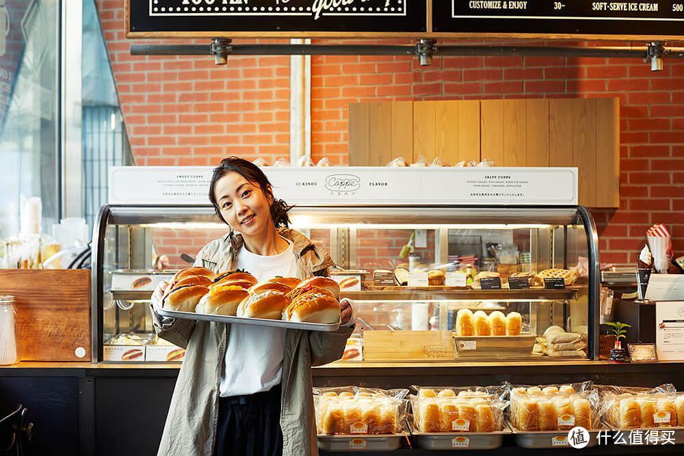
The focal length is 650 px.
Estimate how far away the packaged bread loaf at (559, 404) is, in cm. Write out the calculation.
Opposite edges: (509, 408), (598, 405)
Real size ≈ 37.1 cm
Apparent size = √((598 − 509)² + (408 − 405)²) = 89 px
Distance from the camera = focal length × real size ÷ apparent size = 650 × 37.1 ÷ 89 = 271.0 cm
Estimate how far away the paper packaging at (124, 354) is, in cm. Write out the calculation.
Opposite edges: (103, 353), (144, 353)
Real size ≈ 18.5 cm
Apparent size = 144 − 103 = 41 px
Distance from the camera = focal length × real size ÷ apparent size = 650 × 18.5 ÷ 41 = 293.3 cm
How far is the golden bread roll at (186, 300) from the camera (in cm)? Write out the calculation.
Opposite edges: (163, 307), (209, 288)
Real size ≈ 14.4 cm
Apparent size = √((209 − 163)² + (307 − 288)²) = 50 px
Distance from the camera = focal length × real size ÷ apparent size = 650 × 14.4 ÷ 50 = 187.2 cm
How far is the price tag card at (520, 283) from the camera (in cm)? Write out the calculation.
Opposite edges: (508, 283), (530, 282)
Real size ≈ 10.3 cm
Apparent size = √((530 − 508)² + (283 − 282)²) = 22 px
Distance from the camera = focal length × real size ÷ apparent size = 650 × 10.3 ÷ 22 = 304.3 cm
